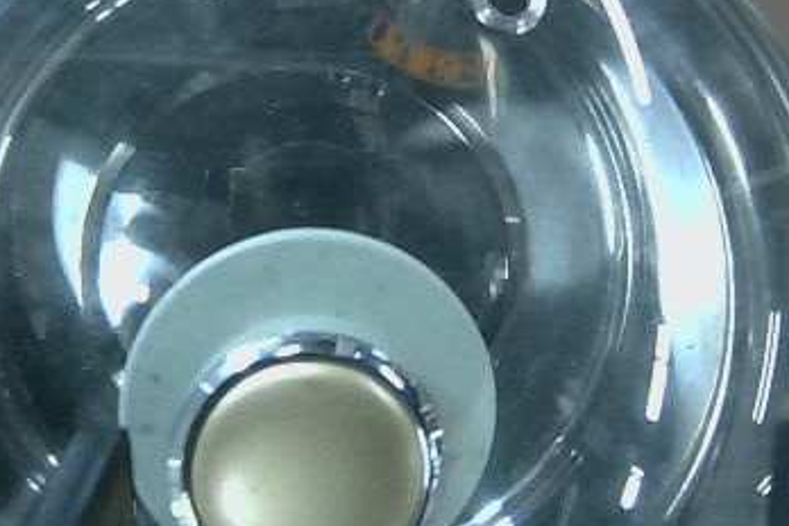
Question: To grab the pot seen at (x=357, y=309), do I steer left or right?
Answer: Left.

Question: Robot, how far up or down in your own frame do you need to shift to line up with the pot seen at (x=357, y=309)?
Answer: 14 mm up.

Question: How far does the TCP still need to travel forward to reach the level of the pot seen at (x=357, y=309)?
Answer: Around 30 mm.

